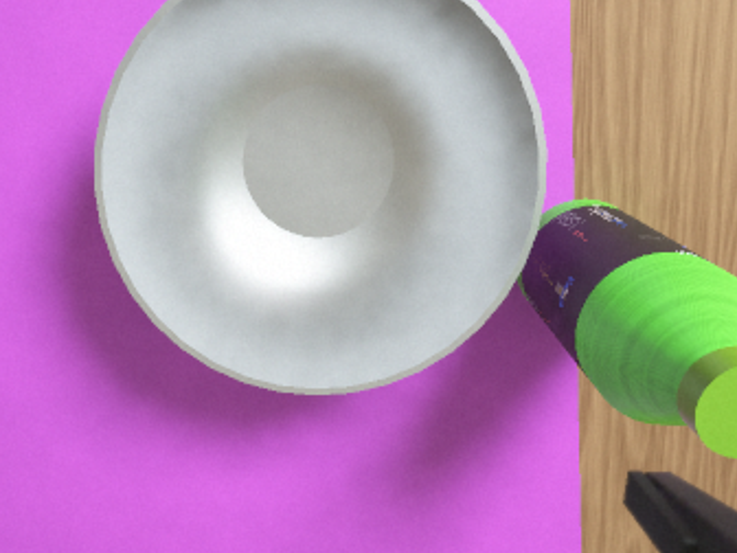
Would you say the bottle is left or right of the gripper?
Right
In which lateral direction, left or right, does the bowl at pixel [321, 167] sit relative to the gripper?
Right
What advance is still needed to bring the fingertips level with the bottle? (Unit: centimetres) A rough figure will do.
Approx. 14 cm
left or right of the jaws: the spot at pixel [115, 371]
Left
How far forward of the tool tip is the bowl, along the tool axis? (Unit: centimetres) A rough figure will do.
Approx. 28 cm
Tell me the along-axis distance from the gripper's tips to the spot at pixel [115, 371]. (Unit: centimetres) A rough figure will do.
Approx. 29 cm
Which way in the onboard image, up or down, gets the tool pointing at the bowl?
Up
